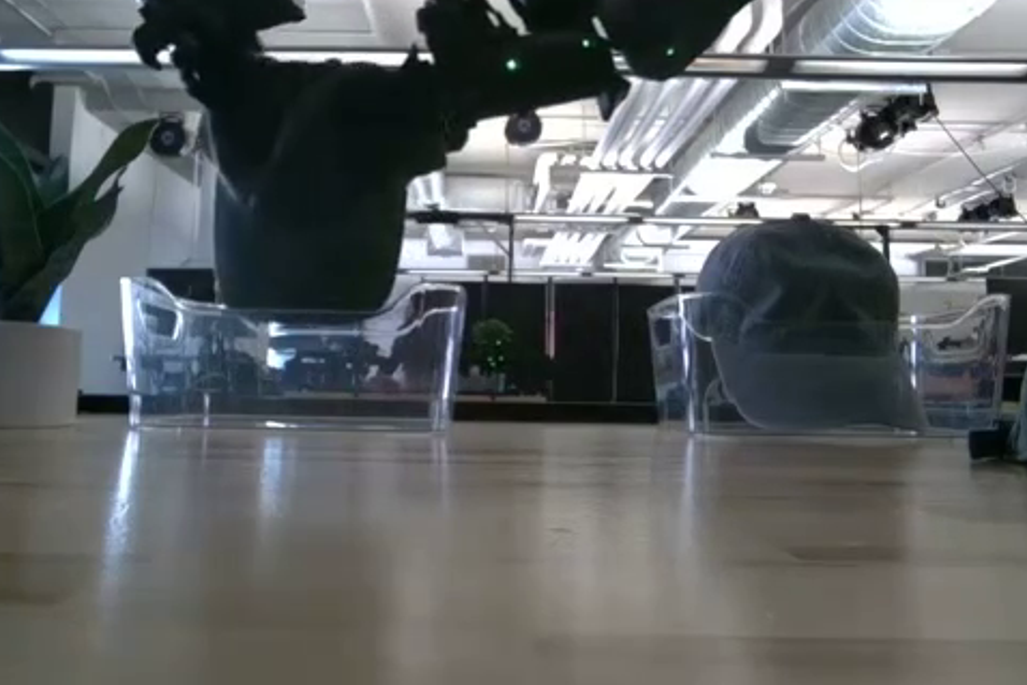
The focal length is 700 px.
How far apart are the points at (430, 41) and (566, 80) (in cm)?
12.4
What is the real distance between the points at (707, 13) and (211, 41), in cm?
36.8
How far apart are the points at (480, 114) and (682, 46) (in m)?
0.158
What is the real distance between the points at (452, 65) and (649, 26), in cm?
14.9
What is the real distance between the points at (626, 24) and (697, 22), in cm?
5.0
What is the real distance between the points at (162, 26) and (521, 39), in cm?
25.4
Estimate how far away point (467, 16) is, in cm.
52.7
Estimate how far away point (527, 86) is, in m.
0.533
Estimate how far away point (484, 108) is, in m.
0.542
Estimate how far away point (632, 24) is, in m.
0.501
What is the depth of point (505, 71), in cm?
52.8
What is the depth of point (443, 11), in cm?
46.1
